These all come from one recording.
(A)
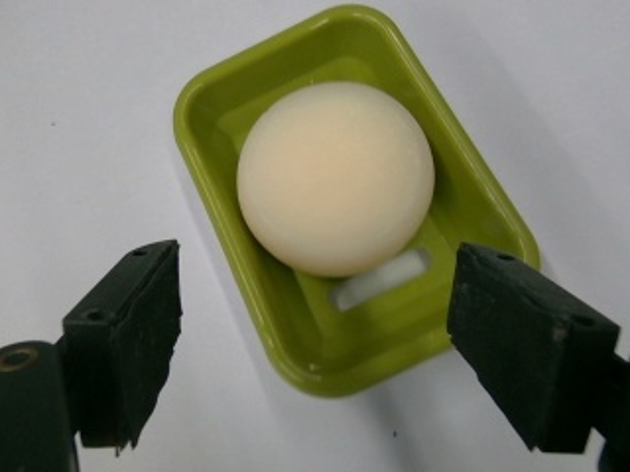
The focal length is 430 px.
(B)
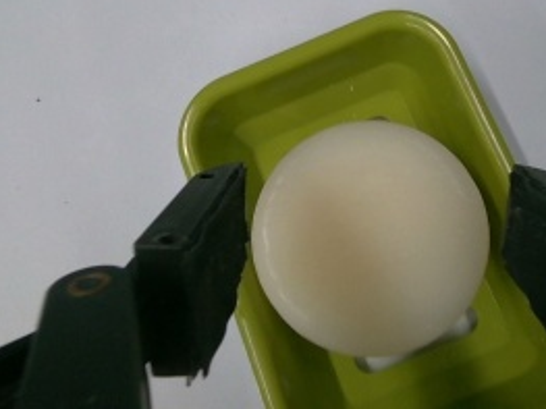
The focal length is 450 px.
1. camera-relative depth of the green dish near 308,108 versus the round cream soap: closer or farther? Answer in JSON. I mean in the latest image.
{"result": "farther"}
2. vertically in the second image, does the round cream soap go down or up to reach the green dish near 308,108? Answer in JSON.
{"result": "up"}
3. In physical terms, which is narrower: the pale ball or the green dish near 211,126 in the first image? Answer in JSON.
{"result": "pale ball"}
